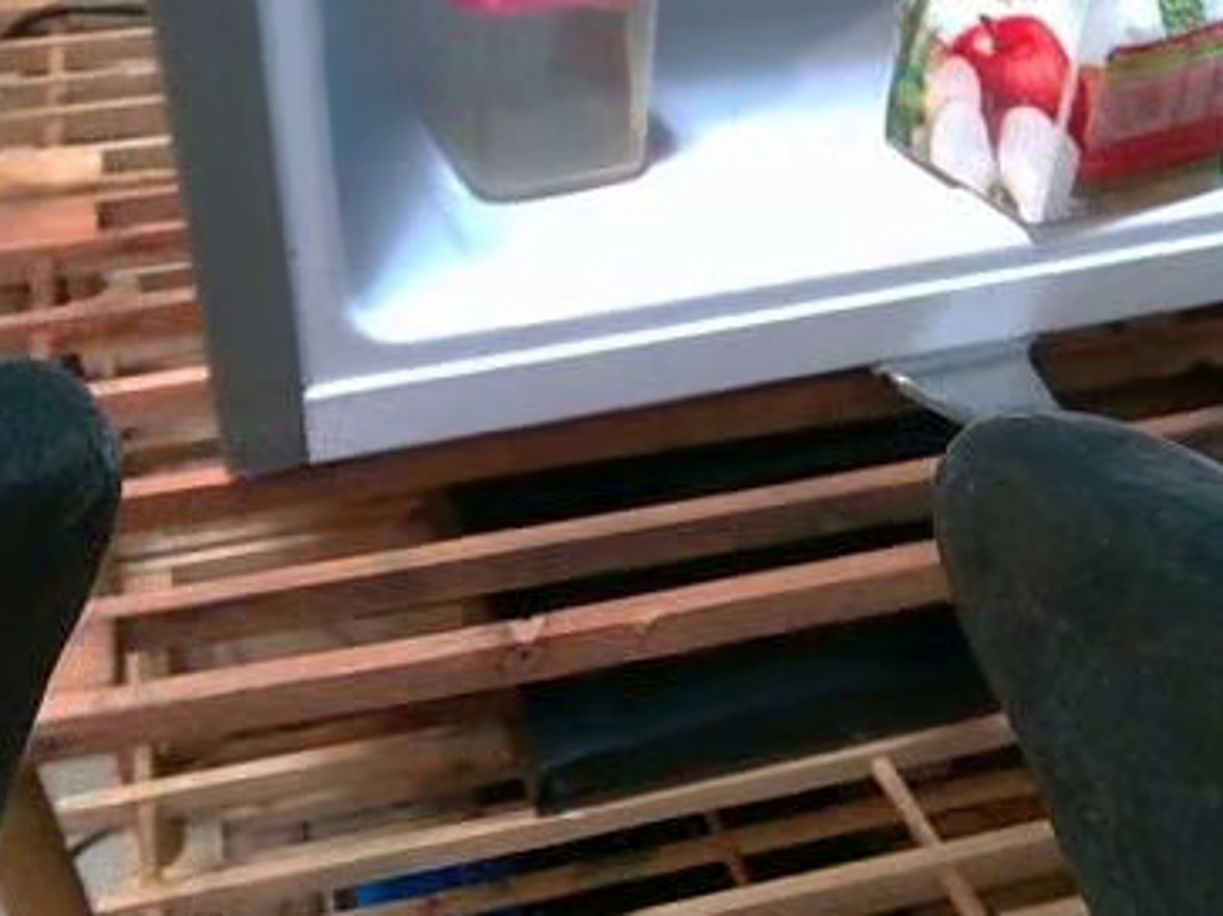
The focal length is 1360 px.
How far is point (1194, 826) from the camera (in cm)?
7.2
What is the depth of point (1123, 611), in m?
0.077
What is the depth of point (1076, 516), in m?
0.083
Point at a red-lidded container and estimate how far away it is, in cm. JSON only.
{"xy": [527, 31], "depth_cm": 35.8}
